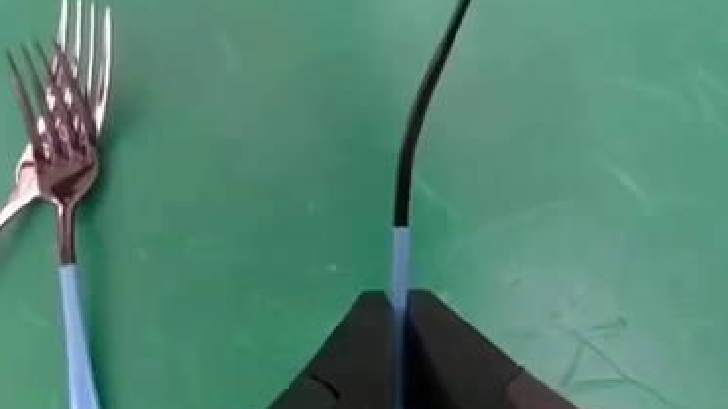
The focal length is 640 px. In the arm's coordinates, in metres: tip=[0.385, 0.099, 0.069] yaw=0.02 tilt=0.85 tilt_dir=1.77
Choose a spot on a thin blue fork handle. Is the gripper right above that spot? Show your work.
Thin blue fork handle: at (81, 388)
Where the gripper would land: (419, 397)
Offset right in the image ≈ -0.095 m
Offset up in the image ≈ 0.004 m
Image right, in the arm's axes = (cos(yaw), sin(yaw)) = (cos(0.02), sin(0.02)) = (1.000, 0.020)
Image up, in the arm's axes = (-sin(yaw), cos(yaw)) = (-0.020, 1.000)
Move = offset right × image right + offset up × image up = -0.095 × (1.000, 0.020) + 0.004 × (-0.020, 1.000) = (-0.095, 0.002) m
Goal = tip + move = (0.385, 0.099) + (-0.095, 0.002) = (0.290, 0.101) m
Length of the move = √((-0.095)² + 0.002²) = 0.095 m
Lined up (within 0.02 m)? 0.095 ≥ 0.02, so no
